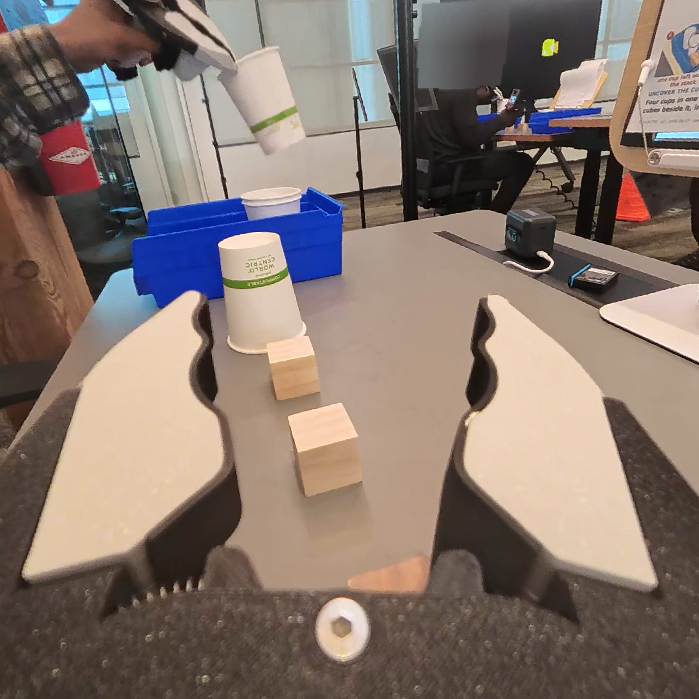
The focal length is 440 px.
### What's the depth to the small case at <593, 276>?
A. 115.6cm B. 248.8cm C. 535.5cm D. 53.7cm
D. 53.7cm

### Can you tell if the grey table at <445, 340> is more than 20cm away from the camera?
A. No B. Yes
B. Yes

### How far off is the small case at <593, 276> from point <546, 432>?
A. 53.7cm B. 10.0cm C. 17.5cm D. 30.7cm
A. 53.7cm

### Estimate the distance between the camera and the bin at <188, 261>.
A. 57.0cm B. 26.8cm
A. 57.0cm

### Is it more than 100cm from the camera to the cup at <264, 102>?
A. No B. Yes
A. No

